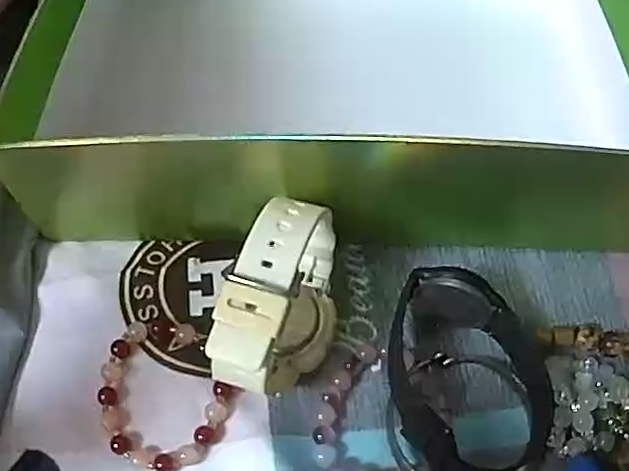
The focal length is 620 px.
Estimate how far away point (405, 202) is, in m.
0.231
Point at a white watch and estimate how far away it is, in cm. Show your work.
Location: (274, 318)
Edges: (258, 391), (299, 201)
Size in the image = sqrt((299 - 258)**2 + (391 - 201)**2) = 194 px
Actual size ~ 6.4 cm
Distance from the camera = focal length * actual size / size in the image = 620 * 6.4 / 194 = 20.5 cm
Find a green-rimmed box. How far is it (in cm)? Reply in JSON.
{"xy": [424, 52], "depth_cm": 31.0}
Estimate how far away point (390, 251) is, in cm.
26.1
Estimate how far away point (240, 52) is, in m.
0.313
